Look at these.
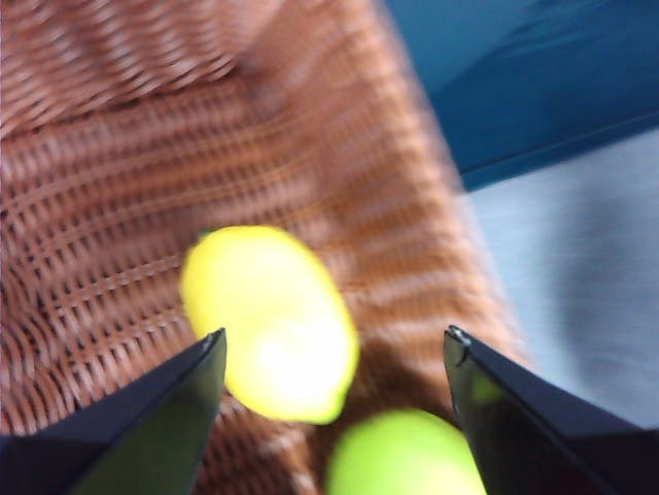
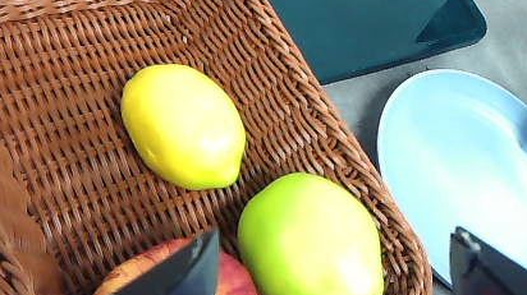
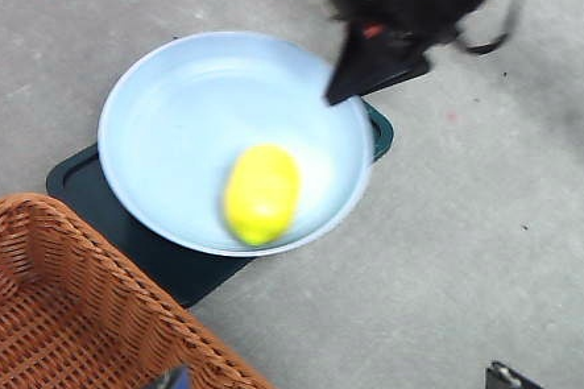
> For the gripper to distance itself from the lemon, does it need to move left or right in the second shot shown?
right
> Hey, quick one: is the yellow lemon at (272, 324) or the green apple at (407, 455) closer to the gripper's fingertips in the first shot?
the yellow lemon
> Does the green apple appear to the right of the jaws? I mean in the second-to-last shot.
no
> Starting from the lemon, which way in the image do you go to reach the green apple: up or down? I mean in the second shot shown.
down
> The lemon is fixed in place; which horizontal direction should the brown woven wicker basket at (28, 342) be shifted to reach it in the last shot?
right
